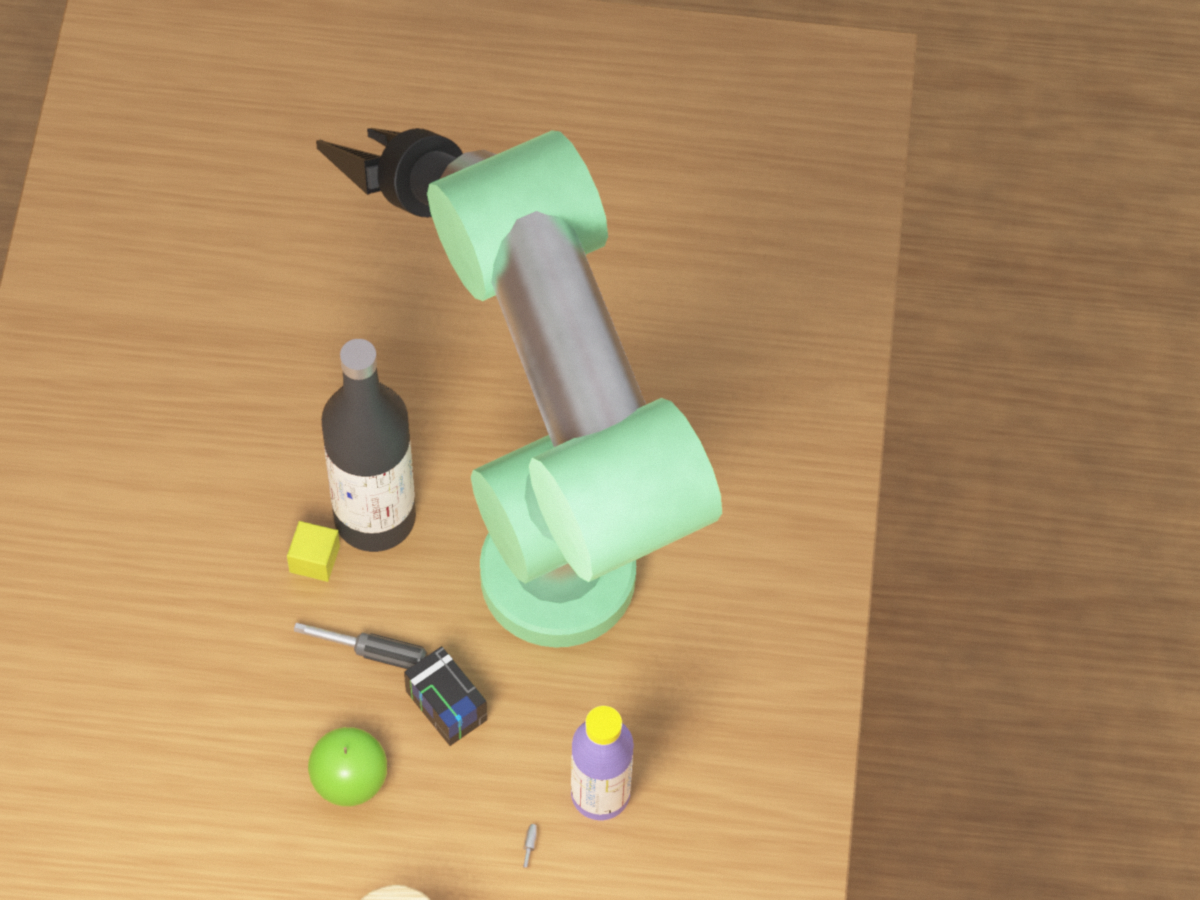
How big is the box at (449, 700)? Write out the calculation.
Physical size ≈ 7.6 cm
Edge pixels: (419, 662), (472, 729)
Apparent size = √((472 - 419)² + (729 - 662)²) = 85 px
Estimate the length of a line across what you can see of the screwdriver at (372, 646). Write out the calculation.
Physical size ≈ 12.0 cm
Edge pixels: (294, 626), (421, 659)
Apparent size = √((421 - 294)² + (659 - 626)²) = 131 px
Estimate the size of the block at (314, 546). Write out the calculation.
Physical size ≈ 4.8 cm
Edge pixels: (307, 576), (319, 526)
Apparent size = √((319 - 307)² + (576 - 526)²) = 51 px
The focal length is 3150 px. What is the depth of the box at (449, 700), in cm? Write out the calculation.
Depth = focal length × physical size / apparent size = 3150 × 7.6 / 85 = 281.6 cm
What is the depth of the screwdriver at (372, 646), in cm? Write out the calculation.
Depth = focal length × physical size / apparent size = 3150 × 12.0 / 131 = 288.5 cm
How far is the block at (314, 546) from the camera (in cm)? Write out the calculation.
Depth = focal length × physical size / apparent size = 3150 × 4.8 / 51 = 296.5 cm
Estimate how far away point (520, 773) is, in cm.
279.5
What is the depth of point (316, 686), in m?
2.831
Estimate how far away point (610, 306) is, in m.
3.021
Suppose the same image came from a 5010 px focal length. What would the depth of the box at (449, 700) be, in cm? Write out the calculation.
Depth = focal length × physical size / apparent size = 5010 × 7.6 / 85 = 448.0 cm
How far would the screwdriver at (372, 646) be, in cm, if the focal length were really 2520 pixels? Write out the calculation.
Depth = focal length × physical size / apparent size = 2520 × 12.0 / 131 = 230.8 cm
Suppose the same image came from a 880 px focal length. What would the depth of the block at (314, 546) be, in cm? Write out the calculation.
Depth = focal length × physical size / apparent size = 880 × 4.8 / 51 = 82.8 cm
